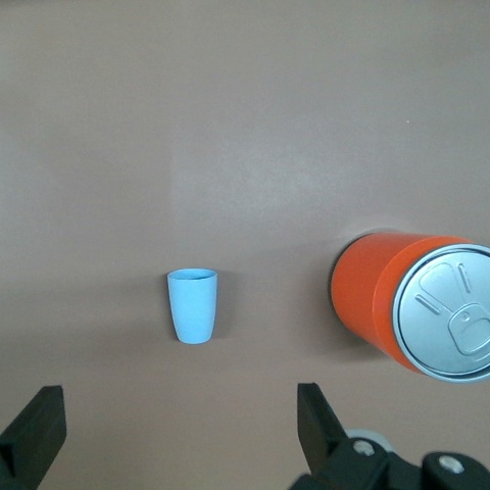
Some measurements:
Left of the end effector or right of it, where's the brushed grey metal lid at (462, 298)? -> right
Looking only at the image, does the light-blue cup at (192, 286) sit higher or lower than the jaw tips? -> higher
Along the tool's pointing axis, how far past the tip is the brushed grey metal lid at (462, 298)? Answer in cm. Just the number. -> 29.2
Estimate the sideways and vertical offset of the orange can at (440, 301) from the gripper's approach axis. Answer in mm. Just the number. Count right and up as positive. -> (+288, -39)
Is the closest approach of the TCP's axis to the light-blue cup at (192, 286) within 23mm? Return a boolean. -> false
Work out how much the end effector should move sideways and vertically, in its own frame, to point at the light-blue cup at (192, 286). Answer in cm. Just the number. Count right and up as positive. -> (-0.8, -5.0)
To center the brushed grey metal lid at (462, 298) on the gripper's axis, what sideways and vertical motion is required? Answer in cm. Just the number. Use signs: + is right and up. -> (+31.4, -3.6)
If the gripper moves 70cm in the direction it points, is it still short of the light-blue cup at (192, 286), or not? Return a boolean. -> false
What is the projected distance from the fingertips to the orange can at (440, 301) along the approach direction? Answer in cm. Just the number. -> 29.2
